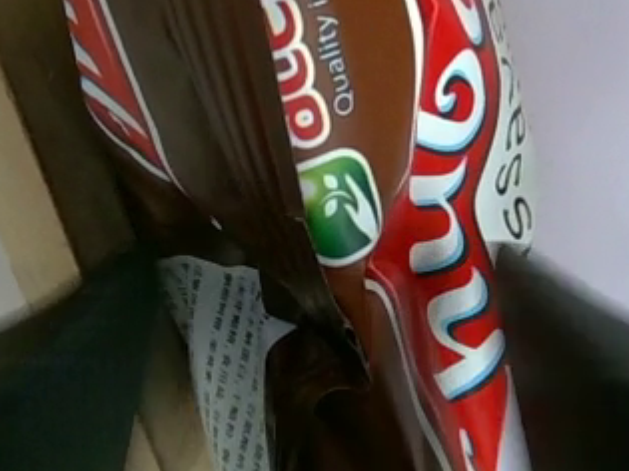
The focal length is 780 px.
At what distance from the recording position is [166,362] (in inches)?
6.64

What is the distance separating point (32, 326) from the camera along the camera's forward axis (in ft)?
0.344

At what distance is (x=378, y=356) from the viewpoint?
10.8 cm

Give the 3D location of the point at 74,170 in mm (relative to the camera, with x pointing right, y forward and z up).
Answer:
(-47, 152, 13)

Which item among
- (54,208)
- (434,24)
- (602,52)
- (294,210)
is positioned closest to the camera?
(294,210)

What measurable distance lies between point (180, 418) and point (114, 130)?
84 millimetres

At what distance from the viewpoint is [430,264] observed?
0.418 ft

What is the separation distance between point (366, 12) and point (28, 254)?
0.085 metres

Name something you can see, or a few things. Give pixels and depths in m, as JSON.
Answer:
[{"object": "bag", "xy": [360, 142], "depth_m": 0.104}]

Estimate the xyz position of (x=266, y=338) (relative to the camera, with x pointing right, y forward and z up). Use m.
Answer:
(-0.007, 0.118, -0.015)

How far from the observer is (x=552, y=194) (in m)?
0.485

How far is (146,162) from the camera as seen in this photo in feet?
0.370

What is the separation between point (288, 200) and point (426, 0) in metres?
0.042

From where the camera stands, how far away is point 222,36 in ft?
0.296

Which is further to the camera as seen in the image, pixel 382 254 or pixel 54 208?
pixel 54 208

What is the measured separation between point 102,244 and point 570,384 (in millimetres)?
96

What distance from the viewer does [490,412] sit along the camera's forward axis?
0.454 ft

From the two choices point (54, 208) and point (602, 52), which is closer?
point (54, 208)
